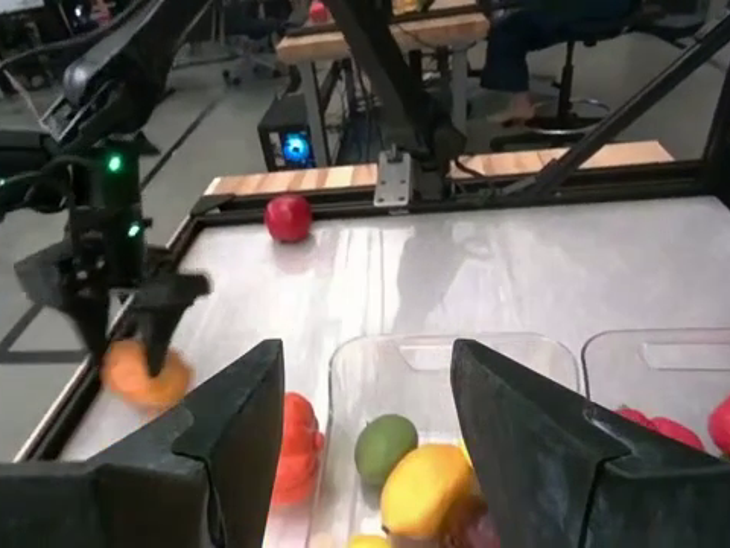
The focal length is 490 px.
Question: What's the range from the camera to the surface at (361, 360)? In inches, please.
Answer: Its depth is about 15.3 in.

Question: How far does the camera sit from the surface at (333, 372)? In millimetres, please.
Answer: Maybe 385 mm.

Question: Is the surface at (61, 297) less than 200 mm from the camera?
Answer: no

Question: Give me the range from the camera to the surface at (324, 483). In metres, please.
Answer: 0.406 m, roughly.

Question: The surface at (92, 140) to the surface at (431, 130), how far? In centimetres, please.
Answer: About 41.5 cm, straight-line.

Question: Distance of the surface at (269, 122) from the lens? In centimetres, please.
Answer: 228.0 cm from the camera.

